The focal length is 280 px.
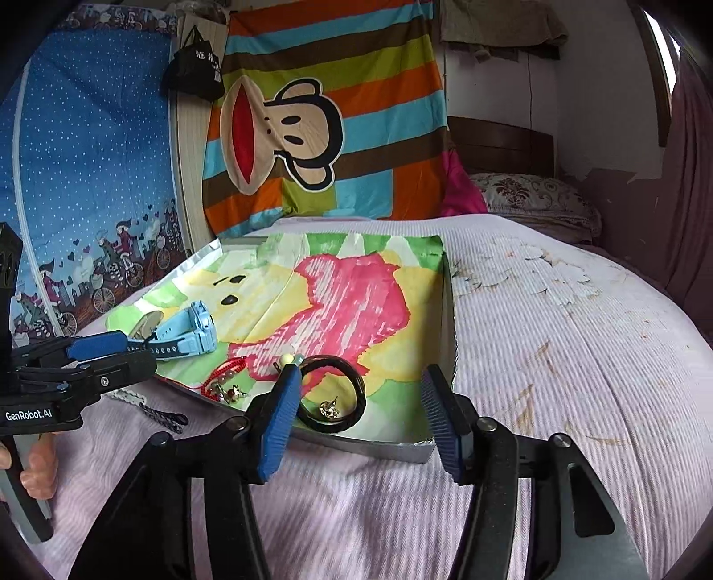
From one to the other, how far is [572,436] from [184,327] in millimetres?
340

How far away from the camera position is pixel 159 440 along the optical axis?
0.060 m

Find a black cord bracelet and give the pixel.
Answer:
(352, 388)

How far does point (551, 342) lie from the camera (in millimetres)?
190

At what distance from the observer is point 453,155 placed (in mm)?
1086

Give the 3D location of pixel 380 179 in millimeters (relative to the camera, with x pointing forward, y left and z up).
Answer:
(1236, -106, 589)

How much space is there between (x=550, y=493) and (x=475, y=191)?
109.0cm

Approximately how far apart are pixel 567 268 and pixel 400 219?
97.4 cm

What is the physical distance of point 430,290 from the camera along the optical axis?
0.285 m

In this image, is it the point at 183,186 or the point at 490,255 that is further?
the point at 183,186

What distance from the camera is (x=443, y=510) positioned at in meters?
0.111

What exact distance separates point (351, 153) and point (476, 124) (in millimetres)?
714

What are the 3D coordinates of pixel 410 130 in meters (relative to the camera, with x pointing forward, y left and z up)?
(1.138, -0.253, 0.837)

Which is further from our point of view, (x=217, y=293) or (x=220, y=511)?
(x=217, y=293)

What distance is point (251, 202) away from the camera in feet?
3.762

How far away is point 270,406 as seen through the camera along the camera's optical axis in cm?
8.5

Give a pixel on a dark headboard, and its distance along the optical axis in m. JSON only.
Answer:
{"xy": [499, 142], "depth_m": 1.168}

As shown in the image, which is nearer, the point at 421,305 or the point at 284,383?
the point at 284,383

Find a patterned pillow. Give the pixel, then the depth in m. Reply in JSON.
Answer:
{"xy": [534, 201], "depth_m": 0.871}

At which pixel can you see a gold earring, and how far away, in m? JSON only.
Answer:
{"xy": [329, 410], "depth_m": 0.180}

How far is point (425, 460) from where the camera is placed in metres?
0.143
